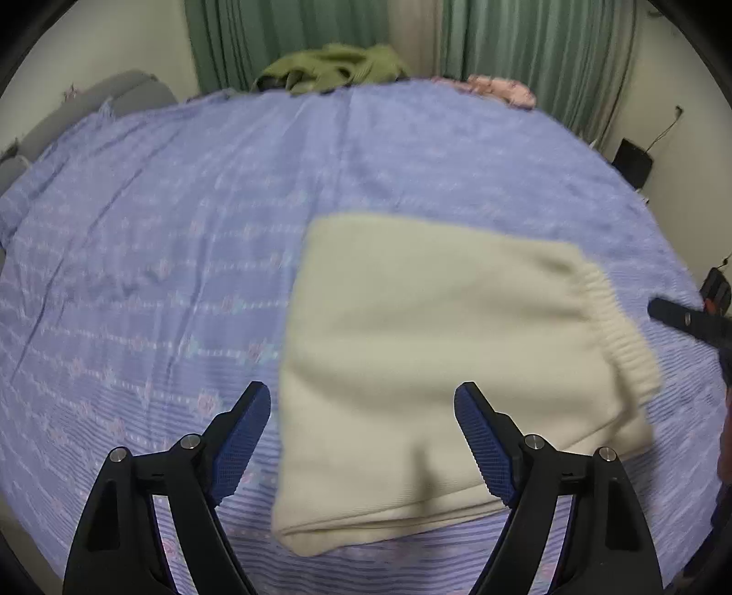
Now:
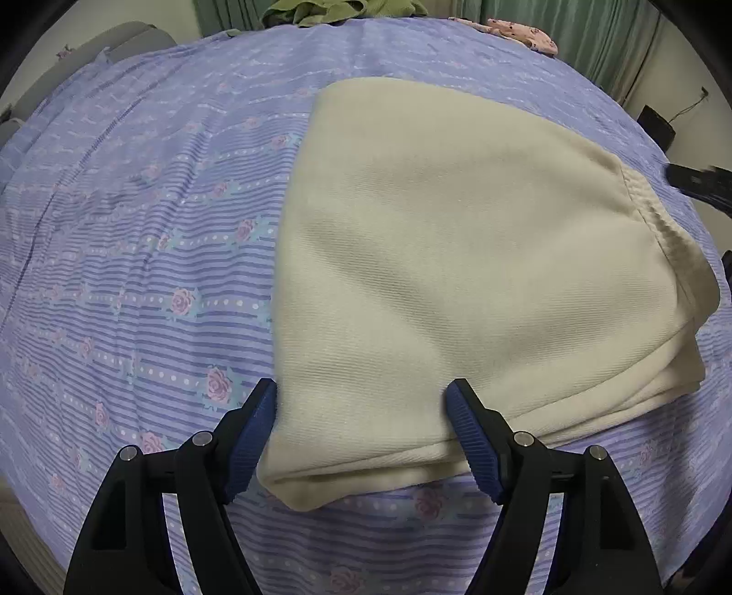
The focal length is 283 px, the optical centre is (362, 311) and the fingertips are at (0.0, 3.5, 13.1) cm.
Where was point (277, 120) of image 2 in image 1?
[273, 234]
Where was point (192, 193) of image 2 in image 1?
[203, 302]
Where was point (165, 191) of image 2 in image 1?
[179, 295]
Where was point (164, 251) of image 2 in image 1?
[184, 357]
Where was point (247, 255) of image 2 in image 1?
[258, 375]
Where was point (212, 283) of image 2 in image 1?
[231, 393]
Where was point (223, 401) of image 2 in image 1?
[246, 482]
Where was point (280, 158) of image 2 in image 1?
[278, 277]
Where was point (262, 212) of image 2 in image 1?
[267, 336]
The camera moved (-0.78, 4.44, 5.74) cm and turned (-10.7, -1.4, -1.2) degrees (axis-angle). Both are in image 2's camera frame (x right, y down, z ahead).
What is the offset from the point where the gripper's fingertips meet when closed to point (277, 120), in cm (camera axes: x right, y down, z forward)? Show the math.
In image 1: (273, 234)
Lens distortion: too large to triangulate
Depth by eye ≈ 22.5 cm
Right of the camera ≈ -8.4 cm
Down from the camera ≈ -19.0 cm
From the fingertips = (right, down, depth) − fingertips = (-8.4, -19.0, 22.5) − (0.0, 3.5, 13.1) = (-8.4, -22.5, 9.4) cm
Between the fingers? no
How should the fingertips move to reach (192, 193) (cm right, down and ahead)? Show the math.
In image 1: (203, 302)
Lens distortion: too large to triangulate
Depth by eye ≈ 20.0 cm
Right of the camera ≈ -15.0 cm
Down from the camera ≈ -10.3 cm
From the fingertips = (right, down, depth) − fingertips = (-15.0, -10.3, 20.0) − (0.0, 3.5, 13.1) = (-15.0, -13.8, 6.9) cm
Between the fingers? no
